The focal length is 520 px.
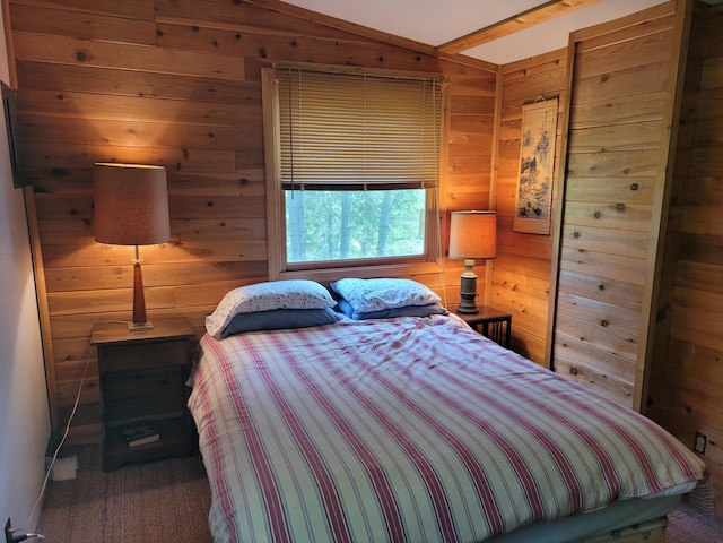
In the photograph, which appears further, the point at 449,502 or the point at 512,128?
the point at 512,128

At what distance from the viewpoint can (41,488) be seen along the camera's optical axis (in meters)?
2.37

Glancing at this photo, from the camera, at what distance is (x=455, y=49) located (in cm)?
319

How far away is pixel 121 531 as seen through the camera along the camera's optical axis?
7.19 feet

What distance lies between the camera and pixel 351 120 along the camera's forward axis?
10.5ft

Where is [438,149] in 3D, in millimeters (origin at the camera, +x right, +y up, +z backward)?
(515, 808, -3453)

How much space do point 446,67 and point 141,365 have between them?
2.57 meters

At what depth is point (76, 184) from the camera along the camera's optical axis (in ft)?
8.87

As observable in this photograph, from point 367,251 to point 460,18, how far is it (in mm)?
1461

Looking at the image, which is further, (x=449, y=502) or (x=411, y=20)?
(x=411, y=20)

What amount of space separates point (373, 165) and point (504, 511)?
7.56 feet

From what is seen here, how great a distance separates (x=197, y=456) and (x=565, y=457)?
1.95m

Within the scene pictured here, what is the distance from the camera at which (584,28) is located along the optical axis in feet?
8.79

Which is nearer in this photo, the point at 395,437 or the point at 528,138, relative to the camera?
the point at 395,437

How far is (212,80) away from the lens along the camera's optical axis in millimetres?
2869

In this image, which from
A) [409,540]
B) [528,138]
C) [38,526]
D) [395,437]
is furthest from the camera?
[528,138]

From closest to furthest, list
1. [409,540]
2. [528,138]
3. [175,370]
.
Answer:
[409,540]
[175,370]
[528,138]

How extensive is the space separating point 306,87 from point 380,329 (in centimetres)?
148

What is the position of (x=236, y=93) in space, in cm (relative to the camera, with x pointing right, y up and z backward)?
(-70, 100, -293)

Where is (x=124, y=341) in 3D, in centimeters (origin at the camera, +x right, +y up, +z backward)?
(-116, -34, -253)

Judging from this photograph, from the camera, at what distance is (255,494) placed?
54.6 inches

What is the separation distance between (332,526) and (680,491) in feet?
3.79

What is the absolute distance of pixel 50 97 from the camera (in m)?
2.61
